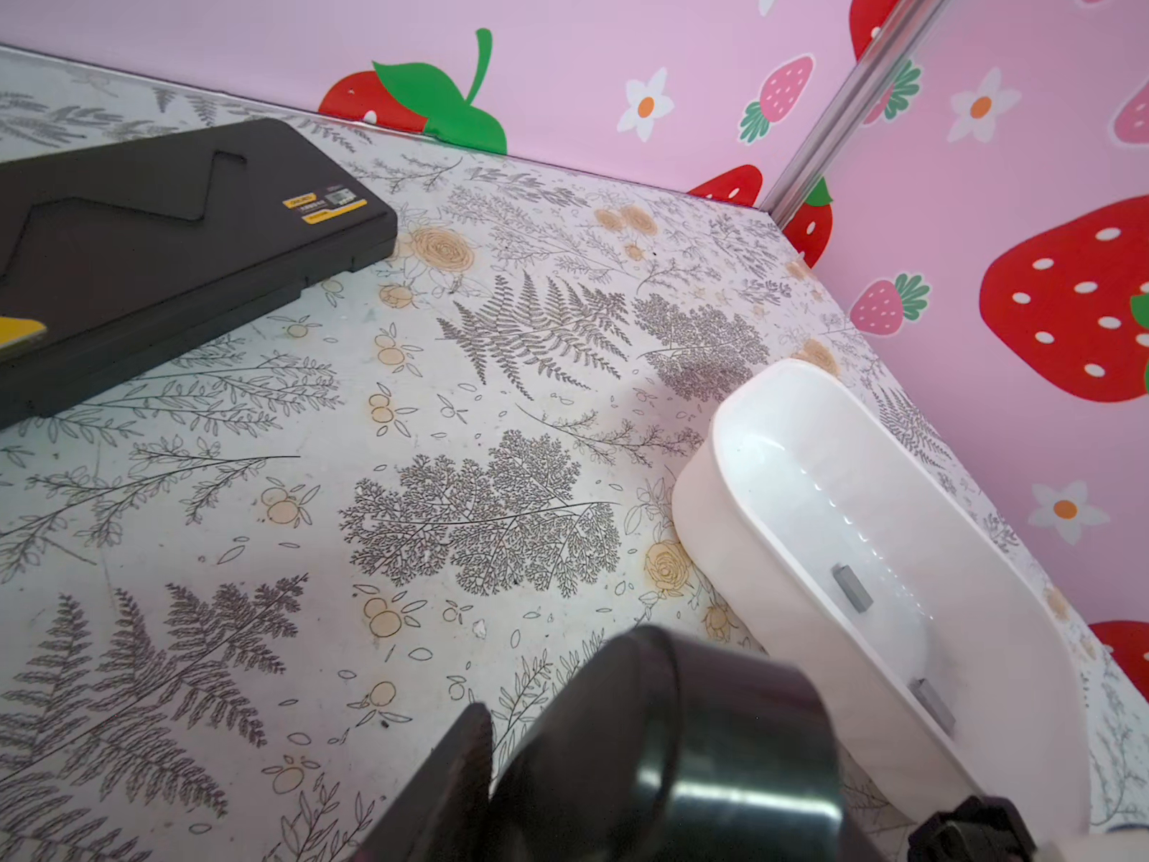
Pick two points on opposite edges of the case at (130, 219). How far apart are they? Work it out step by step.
True size ≈ 10.0 cm
Edge pixels: (103, 146), (181, 353)
Apparent size = √((181 - 103)² + (353 - 146)²) = 221 px
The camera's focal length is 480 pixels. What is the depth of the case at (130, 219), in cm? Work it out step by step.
Depth = focal length × true size / apparent size = 480 × 10.0 / 221 = 21.7 cm
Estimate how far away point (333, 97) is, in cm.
36.0
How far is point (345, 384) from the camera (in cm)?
23.8
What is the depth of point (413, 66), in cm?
36.7
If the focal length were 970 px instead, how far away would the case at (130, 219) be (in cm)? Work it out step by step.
Depth = focal length × true size / apparent size = 970 × 10.0 / 221 = 43.9 cm
